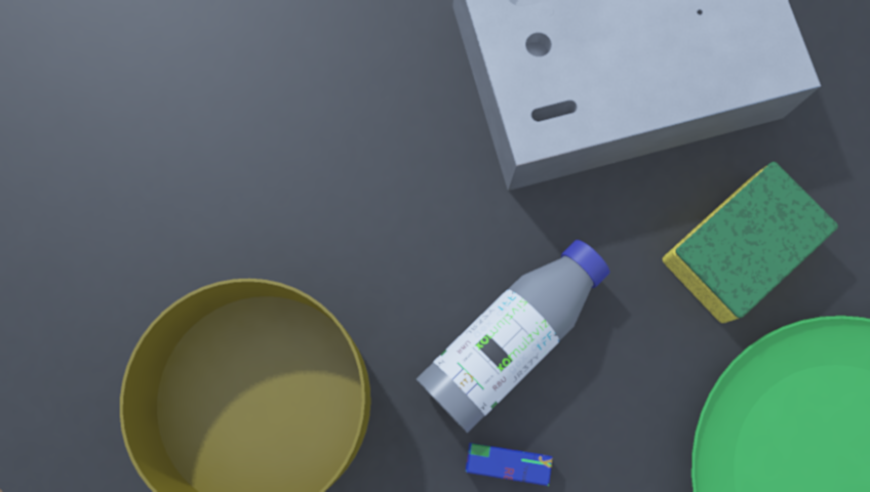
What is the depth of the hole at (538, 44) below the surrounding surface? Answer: 1.5cm.
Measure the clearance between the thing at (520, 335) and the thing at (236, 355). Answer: 3.0cm.
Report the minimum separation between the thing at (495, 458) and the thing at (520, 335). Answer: 0.8cm.
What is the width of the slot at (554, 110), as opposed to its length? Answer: 0.9cm.
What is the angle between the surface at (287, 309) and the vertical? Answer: 90°.
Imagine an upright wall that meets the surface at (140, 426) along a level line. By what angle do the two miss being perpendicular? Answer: 89°.
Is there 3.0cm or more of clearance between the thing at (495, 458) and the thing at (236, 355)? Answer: Yes.
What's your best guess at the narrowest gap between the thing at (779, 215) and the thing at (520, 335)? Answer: 4.2cm.
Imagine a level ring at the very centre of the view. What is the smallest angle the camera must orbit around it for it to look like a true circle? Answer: 11°.
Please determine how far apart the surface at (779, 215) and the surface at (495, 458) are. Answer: 23.6cm.
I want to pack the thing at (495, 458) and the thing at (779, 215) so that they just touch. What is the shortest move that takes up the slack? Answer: 14.2cm.
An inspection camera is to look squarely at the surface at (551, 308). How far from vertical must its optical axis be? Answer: 12°.
